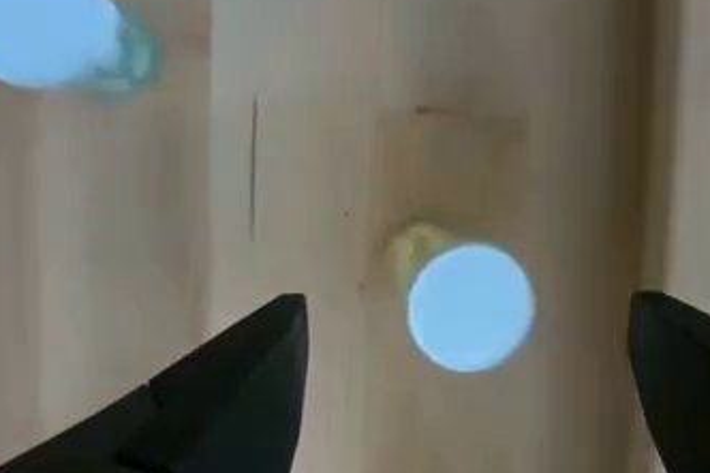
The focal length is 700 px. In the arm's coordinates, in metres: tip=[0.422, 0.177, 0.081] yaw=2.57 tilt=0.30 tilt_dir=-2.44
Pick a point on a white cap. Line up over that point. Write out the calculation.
White cap: pixel (473, 304)
Where the gripper would land: (466, 304)
Offset right in the picture ≈ 0.001 m
Offset up in the picture ≈ 0.000 m
Picture right, in the arm's axes = (cos(yaw), sin(yaw)) = (cos(2.57), sin(2.57)) = (-0.841, 0.541)
Picture up, in the arm's axes = (-sin(yaw), cos(yaw)) = (-0.541, -0.841)
Move = offset right × picture right + offset up × picture up = 0.001 × (-0.841, 0.541) + 0.000 × (-0.541, -0.841) = (-0.001, 0.001) m
Goal = tip + move = (0.422, 0.177) + (-0.001, 0.001) = (0.421, 0.178) m
Length of the move = √((-0.001)² + 0.001²) = 0.001 m
Lined up before the move (within 0.02 m)? 0.001 < 0.02, so yes
